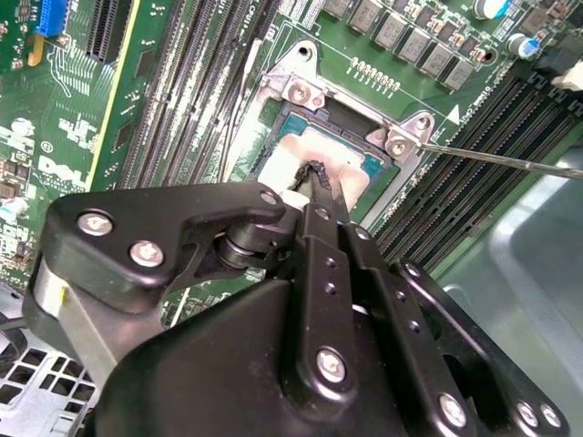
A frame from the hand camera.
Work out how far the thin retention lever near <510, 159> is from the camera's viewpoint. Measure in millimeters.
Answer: 112
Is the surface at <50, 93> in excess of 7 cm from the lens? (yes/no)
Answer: yes
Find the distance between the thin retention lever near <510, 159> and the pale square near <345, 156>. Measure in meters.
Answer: 0.062
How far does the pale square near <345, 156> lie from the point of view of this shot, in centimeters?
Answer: 15.3
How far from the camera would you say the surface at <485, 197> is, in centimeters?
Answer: 16.8
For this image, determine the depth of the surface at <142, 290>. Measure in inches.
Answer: 2.7
